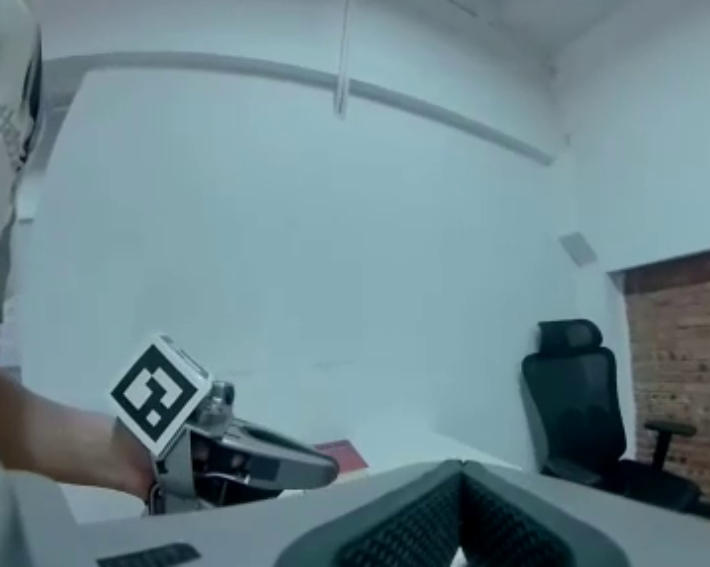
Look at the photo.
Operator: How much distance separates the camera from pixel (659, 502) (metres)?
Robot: 0.494
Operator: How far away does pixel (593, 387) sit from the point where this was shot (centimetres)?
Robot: 100.6
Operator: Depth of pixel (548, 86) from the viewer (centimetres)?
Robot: 162.2
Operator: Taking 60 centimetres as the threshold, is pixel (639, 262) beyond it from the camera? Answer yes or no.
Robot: yes
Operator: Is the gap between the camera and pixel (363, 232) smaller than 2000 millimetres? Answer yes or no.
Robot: yes
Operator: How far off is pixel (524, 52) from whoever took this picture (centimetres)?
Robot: 161.0
